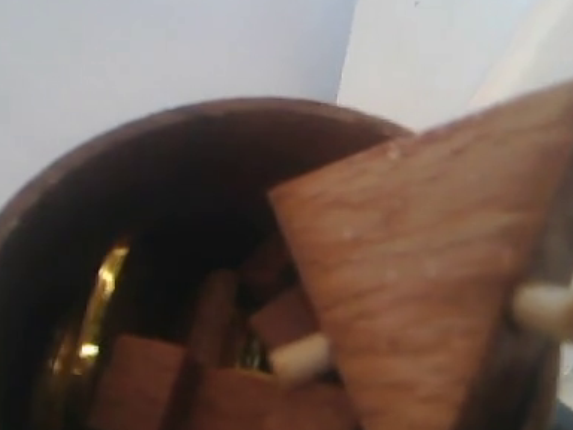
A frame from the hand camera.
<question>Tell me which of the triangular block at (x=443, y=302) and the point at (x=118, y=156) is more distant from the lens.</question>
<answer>the point at (x=118, y=156)</answer>
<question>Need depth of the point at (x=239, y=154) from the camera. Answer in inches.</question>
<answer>~4.4 inches</answer>
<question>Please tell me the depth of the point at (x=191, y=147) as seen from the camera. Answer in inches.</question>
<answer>~4.3 inches</answer>
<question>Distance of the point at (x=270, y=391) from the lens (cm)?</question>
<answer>~9.2 centimeters</answer>
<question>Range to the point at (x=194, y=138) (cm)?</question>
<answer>~10.8 centimeters</answer>
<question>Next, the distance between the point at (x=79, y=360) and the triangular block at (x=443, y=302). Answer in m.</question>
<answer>~0.056 meters</answer>
